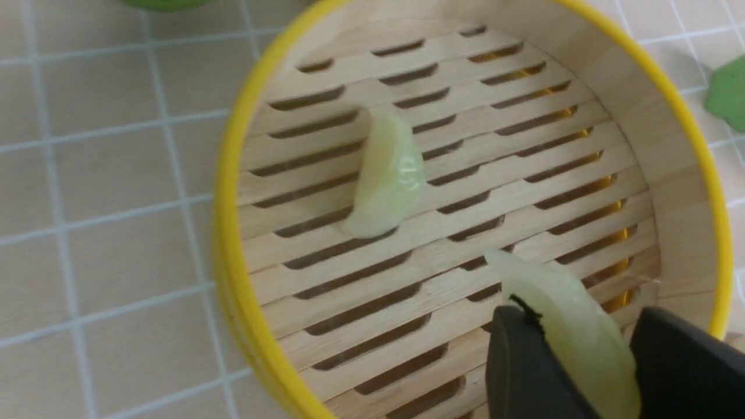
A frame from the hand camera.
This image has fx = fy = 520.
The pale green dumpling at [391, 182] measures 0.03 meters across.
